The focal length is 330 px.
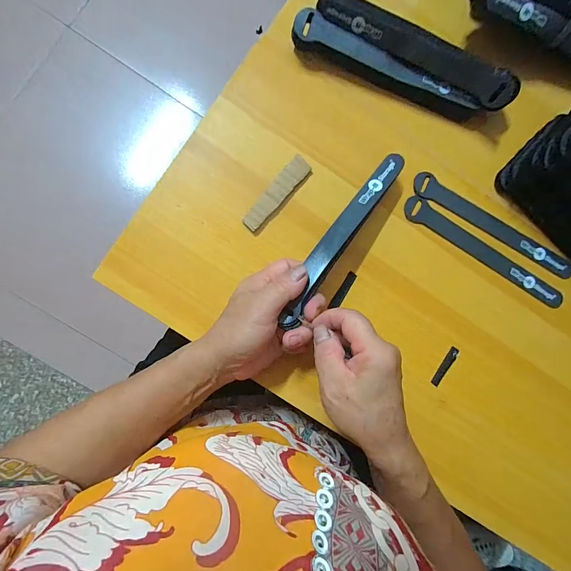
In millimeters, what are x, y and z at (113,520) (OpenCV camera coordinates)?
(-87, 119, 159)

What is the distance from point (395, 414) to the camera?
0.234 m

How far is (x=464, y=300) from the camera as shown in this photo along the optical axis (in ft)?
1.148

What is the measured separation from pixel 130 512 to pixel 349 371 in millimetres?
161

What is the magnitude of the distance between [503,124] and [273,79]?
0.247m

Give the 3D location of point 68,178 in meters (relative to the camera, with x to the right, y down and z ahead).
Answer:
(-0.578, -0.281, 0.885)

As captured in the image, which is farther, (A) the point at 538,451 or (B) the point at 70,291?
(B) the point at 70,291

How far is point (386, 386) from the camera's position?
9.09 inches

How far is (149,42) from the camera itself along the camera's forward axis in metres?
0.921

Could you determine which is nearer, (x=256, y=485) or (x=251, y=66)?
(x=256, y=485)

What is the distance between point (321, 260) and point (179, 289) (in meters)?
0.136

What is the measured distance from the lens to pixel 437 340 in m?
0.346

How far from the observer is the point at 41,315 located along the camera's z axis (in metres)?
0.799

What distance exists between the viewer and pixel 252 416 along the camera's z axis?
344 mm

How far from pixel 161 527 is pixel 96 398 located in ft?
0.472

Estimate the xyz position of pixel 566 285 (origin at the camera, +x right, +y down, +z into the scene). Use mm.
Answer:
(301, 2, 361)

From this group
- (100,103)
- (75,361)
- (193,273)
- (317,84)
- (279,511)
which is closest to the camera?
(279,511)

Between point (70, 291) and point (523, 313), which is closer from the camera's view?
point (523, 313)

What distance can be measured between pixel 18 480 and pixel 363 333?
0.896 ft

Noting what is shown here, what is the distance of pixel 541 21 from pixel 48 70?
1020mm

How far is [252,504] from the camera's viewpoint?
184 mm

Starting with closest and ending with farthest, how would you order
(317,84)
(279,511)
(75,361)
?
(279,511)
(317,84)
(75,361)

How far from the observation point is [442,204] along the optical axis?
353 mm
